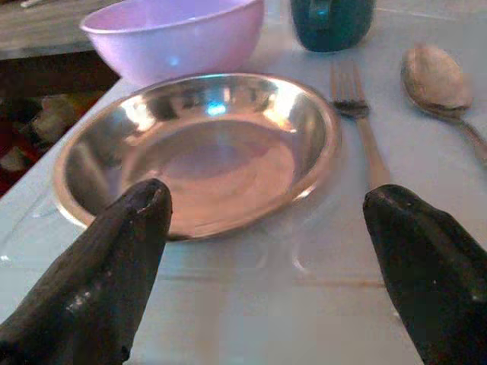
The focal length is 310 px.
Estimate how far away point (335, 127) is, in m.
0.16
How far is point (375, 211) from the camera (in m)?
0.09
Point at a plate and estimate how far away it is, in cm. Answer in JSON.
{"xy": [198, 148], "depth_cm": 20.3}
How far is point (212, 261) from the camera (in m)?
0.14
